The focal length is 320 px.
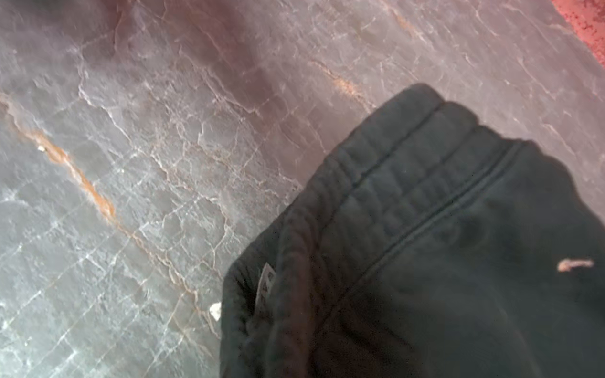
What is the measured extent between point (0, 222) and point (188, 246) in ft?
0.257

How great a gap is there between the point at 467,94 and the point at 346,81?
0.117m

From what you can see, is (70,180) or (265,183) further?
(265,183)

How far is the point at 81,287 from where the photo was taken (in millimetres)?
122

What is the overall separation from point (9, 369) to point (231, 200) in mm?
110

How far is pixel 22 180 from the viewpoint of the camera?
125 mm

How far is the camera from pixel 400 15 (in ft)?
0.950

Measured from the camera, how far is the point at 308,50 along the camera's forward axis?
0.229 metres

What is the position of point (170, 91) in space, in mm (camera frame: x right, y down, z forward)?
(-74, -51, 172)

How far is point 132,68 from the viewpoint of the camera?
0.166 metres

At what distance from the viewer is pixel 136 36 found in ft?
0.570

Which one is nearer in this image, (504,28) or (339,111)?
(339,111)

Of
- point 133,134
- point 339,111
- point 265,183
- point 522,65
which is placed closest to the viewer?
point 133,134

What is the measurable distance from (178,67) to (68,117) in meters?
0.065

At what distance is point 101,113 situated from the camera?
150mm

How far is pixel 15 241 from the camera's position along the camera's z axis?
0.117 metres

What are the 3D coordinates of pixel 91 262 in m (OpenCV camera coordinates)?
(-0.091, 0.030, 0.127)

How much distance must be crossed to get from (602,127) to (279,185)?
35.8 centimetres

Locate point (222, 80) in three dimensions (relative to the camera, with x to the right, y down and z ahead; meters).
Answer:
(-0.049, -0.061, 0.189)

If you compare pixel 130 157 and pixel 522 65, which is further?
pixel 522 65

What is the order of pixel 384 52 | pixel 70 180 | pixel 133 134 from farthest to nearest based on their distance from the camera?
pixel 384 52, pixel 133 134, pixel 70 180

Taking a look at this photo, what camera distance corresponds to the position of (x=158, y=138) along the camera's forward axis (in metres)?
0.159

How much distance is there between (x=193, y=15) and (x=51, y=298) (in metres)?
0.168
